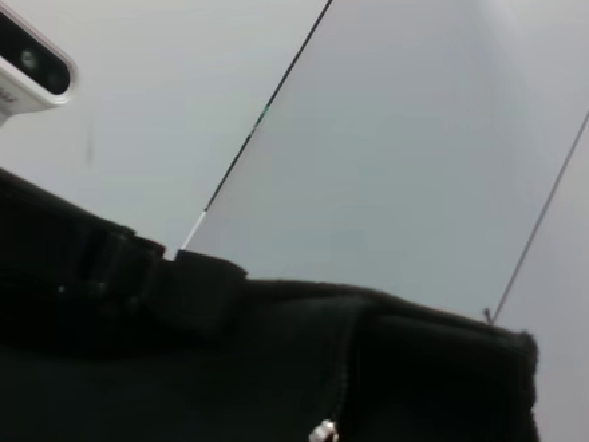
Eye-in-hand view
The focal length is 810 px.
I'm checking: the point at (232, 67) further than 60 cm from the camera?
yes

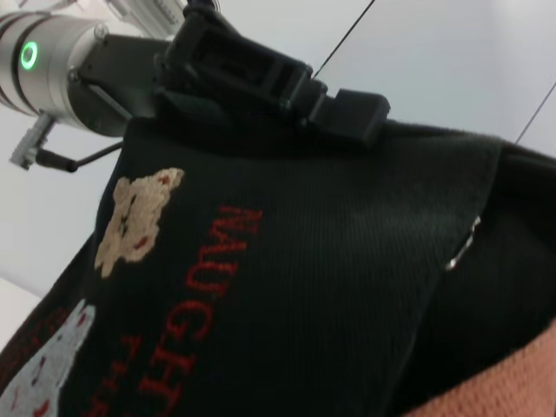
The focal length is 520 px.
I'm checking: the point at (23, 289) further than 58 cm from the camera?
yes

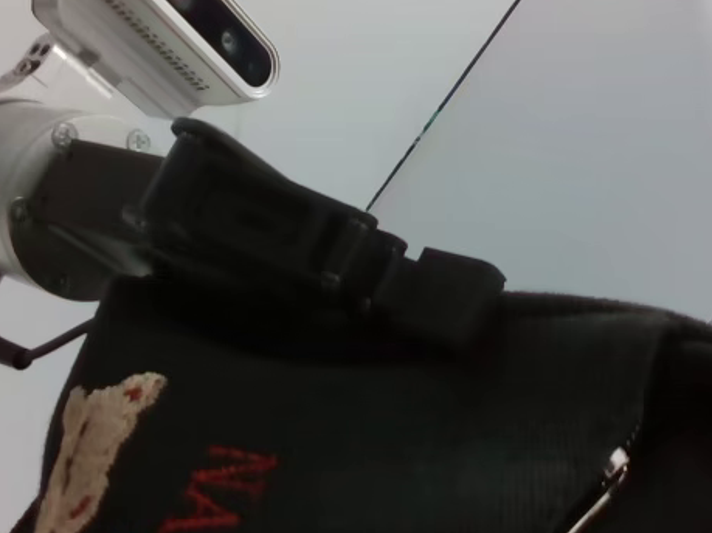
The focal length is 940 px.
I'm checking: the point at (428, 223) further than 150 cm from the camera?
no

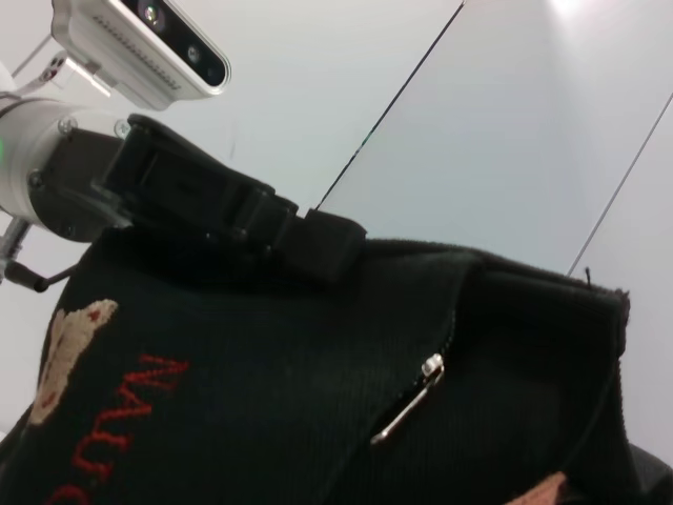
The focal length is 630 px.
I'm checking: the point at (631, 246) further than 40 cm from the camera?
yes

